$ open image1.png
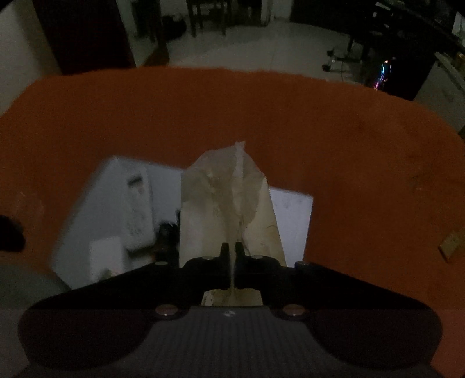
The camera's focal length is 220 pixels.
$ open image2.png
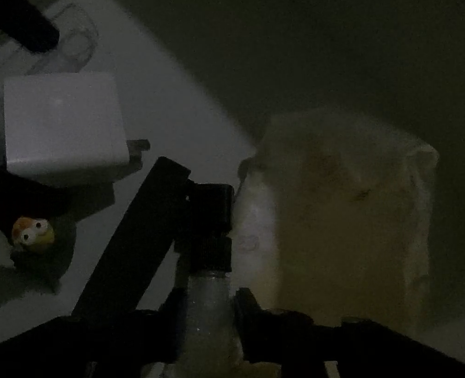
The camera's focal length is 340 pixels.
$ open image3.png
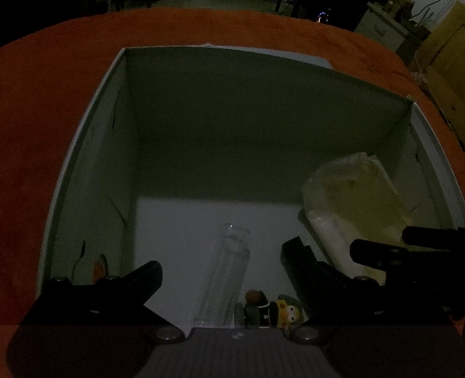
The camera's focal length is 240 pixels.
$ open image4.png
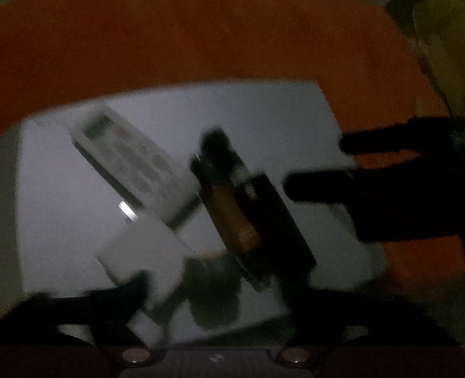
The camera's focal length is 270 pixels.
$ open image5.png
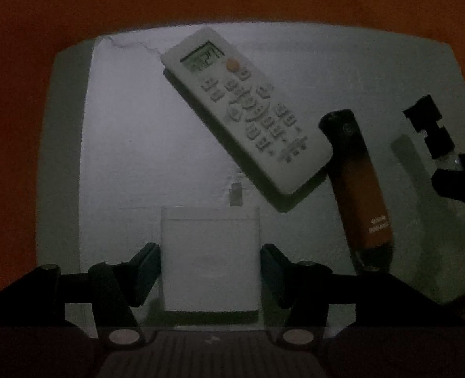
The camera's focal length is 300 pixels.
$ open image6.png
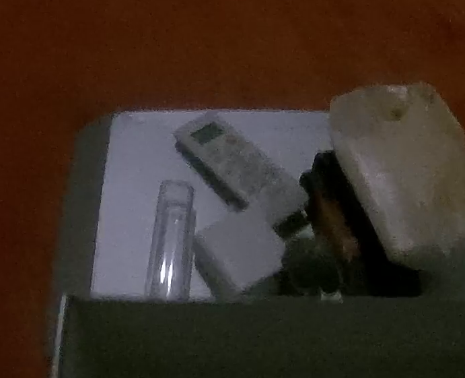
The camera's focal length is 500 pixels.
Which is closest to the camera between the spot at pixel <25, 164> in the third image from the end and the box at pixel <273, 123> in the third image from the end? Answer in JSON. {"value": "spot at pixel <25, 164> in the third image from the end"}
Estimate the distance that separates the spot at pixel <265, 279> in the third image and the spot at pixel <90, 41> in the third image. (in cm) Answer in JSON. {"value_cm": 65.3}
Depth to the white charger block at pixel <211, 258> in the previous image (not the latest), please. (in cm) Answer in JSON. {"value_cm": 14.1}
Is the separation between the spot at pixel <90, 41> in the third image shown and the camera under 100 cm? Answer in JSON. {"value": true}
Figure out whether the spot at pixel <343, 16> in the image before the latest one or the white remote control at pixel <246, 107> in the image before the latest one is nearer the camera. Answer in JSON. {"value": "white remote control at pixel <246, 107> in the image before the latest one"}
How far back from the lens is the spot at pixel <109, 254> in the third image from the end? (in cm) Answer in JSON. {"value_cm": 17.7}
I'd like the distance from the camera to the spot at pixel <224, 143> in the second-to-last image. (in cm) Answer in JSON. {"value_cm": 20.3}
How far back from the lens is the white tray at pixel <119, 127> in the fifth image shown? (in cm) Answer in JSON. {"value_cm": 20.2}
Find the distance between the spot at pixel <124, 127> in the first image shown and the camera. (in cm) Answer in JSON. {"value_cm": 38.2}
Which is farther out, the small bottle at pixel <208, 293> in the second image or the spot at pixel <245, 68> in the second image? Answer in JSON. {"value": "spot at pixel <245, 68> in the second image"}
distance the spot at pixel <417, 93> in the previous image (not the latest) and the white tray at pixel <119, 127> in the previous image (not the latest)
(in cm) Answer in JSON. {"value_cm": 25.7}
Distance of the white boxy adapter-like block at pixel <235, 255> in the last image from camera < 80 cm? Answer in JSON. {"value": true}
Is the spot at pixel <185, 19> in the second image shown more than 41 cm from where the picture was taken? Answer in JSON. {"value": false}
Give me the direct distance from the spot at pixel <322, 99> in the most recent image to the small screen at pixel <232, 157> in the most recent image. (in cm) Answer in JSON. {"value_cm": 16.6}
